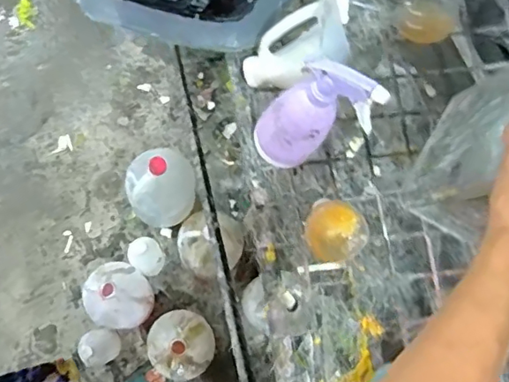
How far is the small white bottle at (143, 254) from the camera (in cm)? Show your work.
Opposite edges: (147, 236), (147, 276)
Real size ~ 10.0 cm
Size in the image = 276 - 236 = 40 px
Focal length ~ 540 px
Depth = focal length * real size / size in the image = 540 * 10.0 / 40 = 135.0 cm
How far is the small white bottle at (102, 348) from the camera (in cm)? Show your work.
Opposite edges: (76, 348), (121, 348)
Real size ~ 10.7 cm
Size in the image = 121 - 76 = 45 px
Depth = focal length * real size / size in the image = 540 * 10.7 / 45 = 128.4 cm
